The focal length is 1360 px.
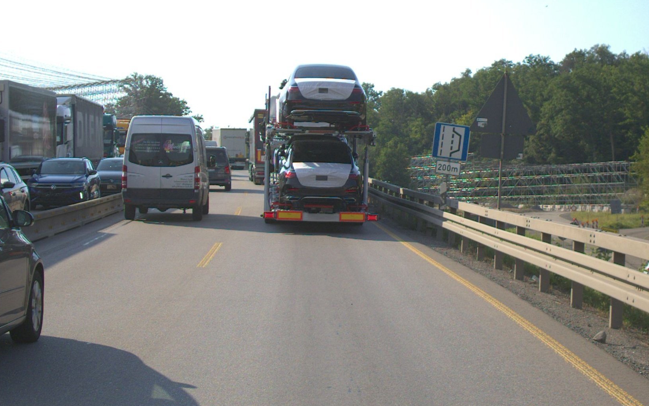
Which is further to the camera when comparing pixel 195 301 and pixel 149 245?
pixel 149 245

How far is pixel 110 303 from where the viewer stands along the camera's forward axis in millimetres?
14970

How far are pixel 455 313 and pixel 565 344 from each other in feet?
8.53

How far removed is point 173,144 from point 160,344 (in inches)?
844

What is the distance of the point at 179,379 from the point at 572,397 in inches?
110

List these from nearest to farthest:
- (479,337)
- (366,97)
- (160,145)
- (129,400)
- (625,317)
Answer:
1. (129,400)
2. (479,337)
3. (625,317)
4. (366,97)
5. (160,145)

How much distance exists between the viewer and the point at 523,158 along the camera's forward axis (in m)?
23.4

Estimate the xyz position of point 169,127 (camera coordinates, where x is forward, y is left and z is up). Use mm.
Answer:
(32865, 3752, 1811)

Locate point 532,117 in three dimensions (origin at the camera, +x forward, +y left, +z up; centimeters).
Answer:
(2349, -362, 147)

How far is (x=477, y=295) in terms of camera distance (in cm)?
1639

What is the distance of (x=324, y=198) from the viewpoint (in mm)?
29236

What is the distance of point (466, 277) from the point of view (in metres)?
18.9

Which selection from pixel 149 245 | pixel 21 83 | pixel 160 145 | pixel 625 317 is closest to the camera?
pixel 625 317

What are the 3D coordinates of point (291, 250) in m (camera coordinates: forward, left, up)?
(24.12, 0.58, -0.84)

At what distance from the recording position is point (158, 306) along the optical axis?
14.7 meters

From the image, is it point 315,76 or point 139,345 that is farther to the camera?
point 315,76

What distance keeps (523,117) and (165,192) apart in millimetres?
11597

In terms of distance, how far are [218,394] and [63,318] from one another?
478 centimetres

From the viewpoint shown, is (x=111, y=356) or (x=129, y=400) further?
(x=111, y=356)

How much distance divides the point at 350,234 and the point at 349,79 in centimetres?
332

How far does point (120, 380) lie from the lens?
972cm

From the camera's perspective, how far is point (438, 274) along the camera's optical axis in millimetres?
19577

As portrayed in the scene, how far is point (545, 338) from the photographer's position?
1235 cm
